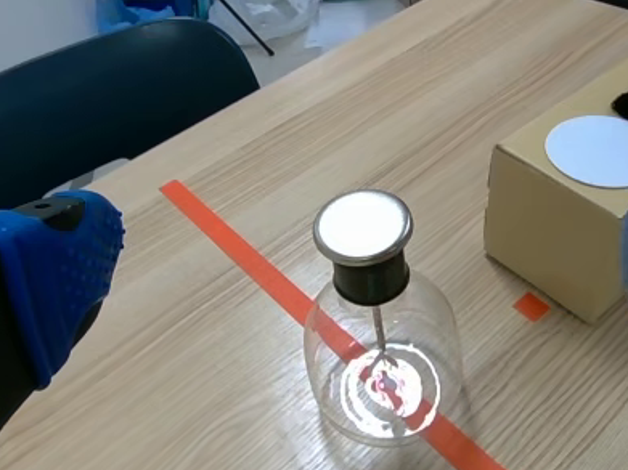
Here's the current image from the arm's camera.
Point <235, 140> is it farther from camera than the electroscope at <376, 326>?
Yes.
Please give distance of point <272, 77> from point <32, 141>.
1508 mm.
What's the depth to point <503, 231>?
452 mm.
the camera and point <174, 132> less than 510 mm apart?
No.
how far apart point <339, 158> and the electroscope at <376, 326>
280 mm.
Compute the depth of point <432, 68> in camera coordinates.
679 mm.
